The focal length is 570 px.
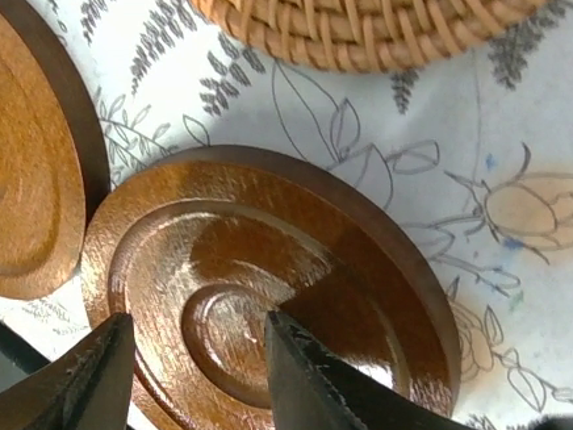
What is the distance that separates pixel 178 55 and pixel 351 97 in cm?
4.3

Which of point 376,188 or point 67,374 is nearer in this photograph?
point 67,374

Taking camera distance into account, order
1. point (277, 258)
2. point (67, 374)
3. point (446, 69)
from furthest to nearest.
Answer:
point (277, 258) > point (446, 69) > point (67, 374)

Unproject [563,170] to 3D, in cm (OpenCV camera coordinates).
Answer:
(5.0, -0.8, 11.2)

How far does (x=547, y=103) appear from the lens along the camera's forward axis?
0.11 m

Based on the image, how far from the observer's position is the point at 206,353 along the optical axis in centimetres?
15.8

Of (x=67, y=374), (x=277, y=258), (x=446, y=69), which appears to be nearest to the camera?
(x=67, y=374)

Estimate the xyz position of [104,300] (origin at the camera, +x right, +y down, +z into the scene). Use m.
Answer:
(-0.055, 0.026, 0.165)

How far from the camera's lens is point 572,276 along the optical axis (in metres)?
0.12

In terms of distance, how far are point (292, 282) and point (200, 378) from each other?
4.8cm

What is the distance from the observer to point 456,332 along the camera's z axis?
0.437 ft

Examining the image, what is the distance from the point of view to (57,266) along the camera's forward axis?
0.562ft

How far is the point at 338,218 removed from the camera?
0.12 metres

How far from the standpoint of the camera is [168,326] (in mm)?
158

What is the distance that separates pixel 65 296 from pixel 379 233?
0.12 metres

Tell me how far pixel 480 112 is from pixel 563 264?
0.03 meters

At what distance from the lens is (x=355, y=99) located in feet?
0.40

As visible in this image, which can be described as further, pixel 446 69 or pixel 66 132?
pixel 66 132

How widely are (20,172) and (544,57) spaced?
13.8 cm

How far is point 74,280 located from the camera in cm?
18.7

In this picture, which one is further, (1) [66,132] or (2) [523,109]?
(1) [66,132]

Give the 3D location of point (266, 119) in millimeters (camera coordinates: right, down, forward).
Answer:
(-5, -22, 132)
